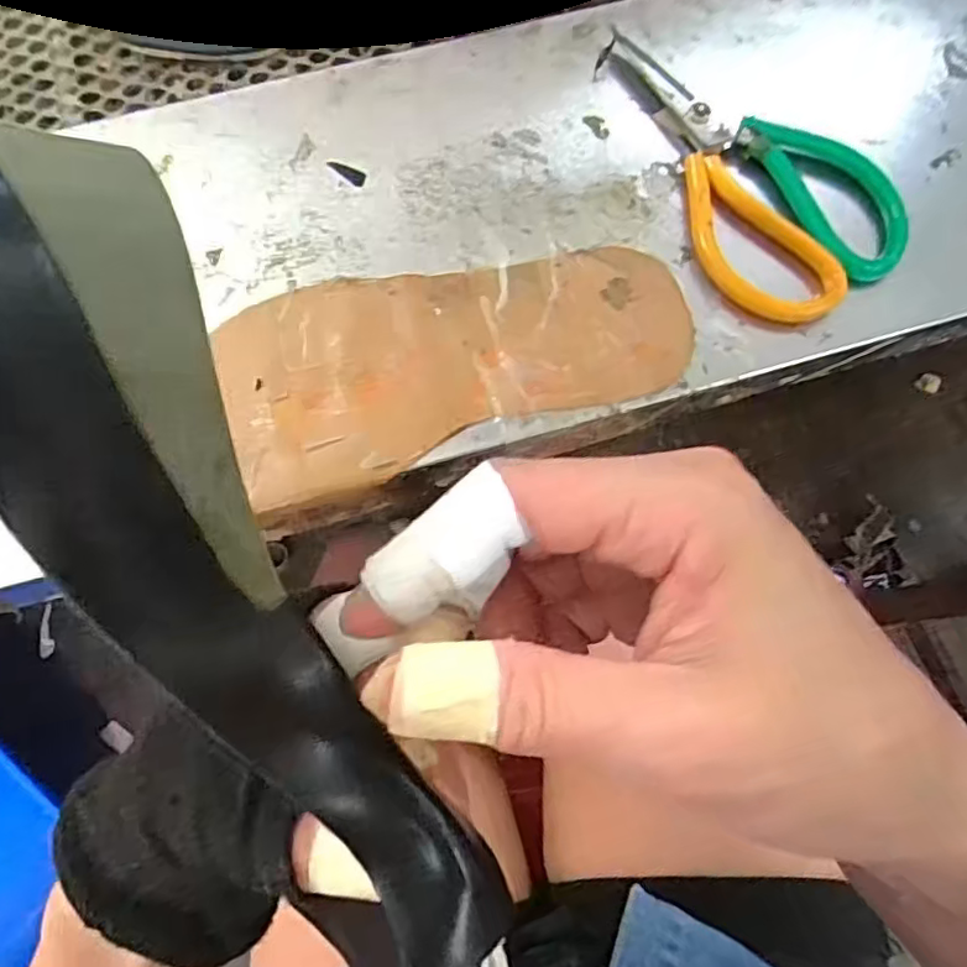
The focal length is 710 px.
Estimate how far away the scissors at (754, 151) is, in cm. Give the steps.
Edges: (594, 72), (909, 231)
Real span parallel to the image plane ≈ 17.8 cm
Apparent span = √((909 - 594)² + (231 - 72)²) = 353 px
Distance from the camera = focal length · real span / apparent span = 710 · 17.8 / 353 = 35.8 cm
